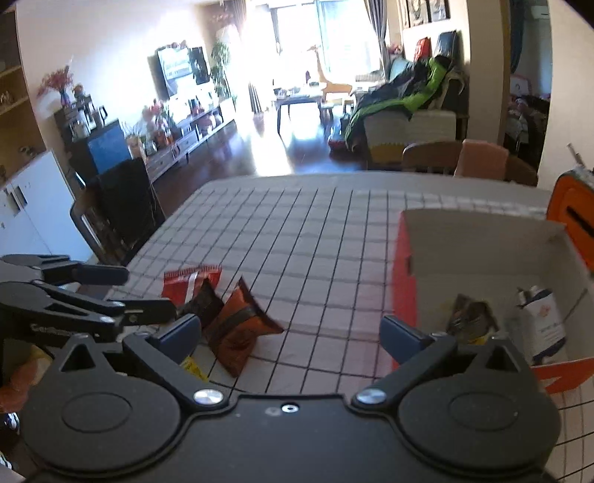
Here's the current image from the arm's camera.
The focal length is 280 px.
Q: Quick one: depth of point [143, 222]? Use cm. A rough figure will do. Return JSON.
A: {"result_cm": 112}
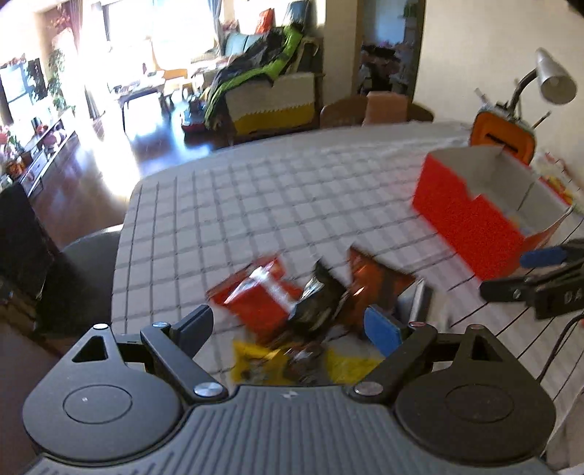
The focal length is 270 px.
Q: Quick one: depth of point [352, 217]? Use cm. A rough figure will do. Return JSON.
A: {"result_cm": 42}
